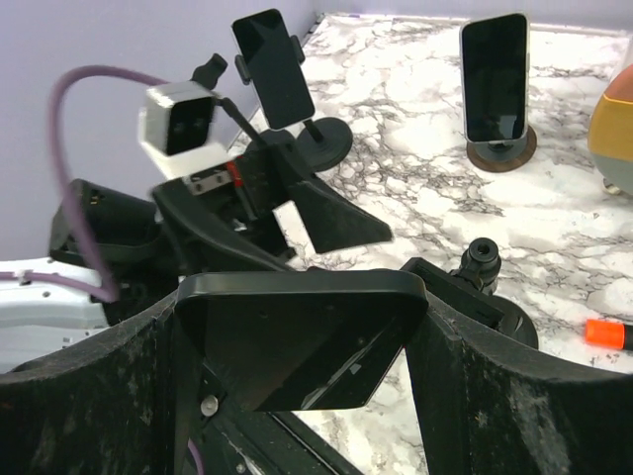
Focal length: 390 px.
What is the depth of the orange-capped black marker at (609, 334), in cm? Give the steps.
Real span ≈ 2.6 cm
Endpoints: (608, 346), (611, 322)
Span in the image = sqrt((611 - 608)^2 + (346 - 322)^2) = 24 px
Distance = focal length * real span / span in the image = 390 * 2.6 / 24 = 42.2 cm
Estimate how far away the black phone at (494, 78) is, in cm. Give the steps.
Real span ≈ 7.3 cm
Endpoints: (463, 78), (527, 78)
Span in the image = 527 - 463 = 64 px
Distance = focal length * real span / span in the image = 390 * 7.3 / 64 = 44.5 cm
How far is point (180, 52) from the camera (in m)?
0.720
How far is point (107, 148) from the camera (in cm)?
68.7
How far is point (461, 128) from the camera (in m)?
0.606
